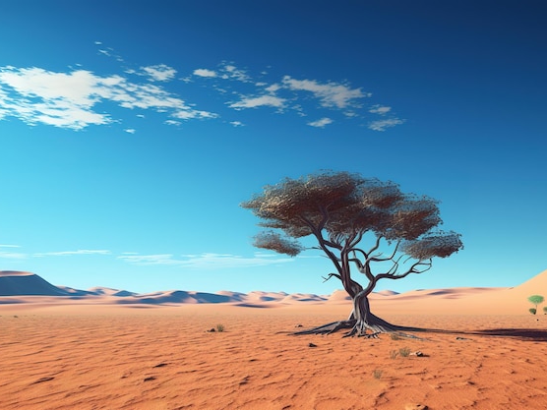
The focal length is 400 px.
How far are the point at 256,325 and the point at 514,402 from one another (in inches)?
796

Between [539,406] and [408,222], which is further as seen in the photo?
[408,222]

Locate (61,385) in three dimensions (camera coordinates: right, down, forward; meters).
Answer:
(-4.41, 3.77, 8.28)

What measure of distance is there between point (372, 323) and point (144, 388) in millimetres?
13700

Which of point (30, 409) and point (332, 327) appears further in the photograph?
point (332, 327)

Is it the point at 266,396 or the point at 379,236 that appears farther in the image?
the point at 379,236

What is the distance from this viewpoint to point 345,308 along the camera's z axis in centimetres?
7145

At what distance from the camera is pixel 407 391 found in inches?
293

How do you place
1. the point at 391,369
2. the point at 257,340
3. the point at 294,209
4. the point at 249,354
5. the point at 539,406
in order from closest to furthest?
the point at 539,406
the point at 391,369
the point at 249,354
the point at 257,340
the point at 294,209

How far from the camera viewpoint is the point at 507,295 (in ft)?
254

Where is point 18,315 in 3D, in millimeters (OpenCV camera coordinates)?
(-29211, 12640, 45658)

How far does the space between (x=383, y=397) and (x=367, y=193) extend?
1365cm

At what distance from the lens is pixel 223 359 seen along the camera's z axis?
1136 centimetres

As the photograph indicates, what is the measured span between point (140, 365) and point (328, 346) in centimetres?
659

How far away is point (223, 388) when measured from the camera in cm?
790

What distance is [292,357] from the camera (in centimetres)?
1157

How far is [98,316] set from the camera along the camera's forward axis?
43.3 metres

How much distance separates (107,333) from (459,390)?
17.5m

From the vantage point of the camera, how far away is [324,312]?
190 feet

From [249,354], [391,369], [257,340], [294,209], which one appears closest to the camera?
[391,369]

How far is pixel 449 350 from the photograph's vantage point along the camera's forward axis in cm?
1271

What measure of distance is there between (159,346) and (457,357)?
32.7 feet

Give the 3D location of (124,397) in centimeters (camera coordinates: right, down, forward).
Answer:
(-275, 356, 733)
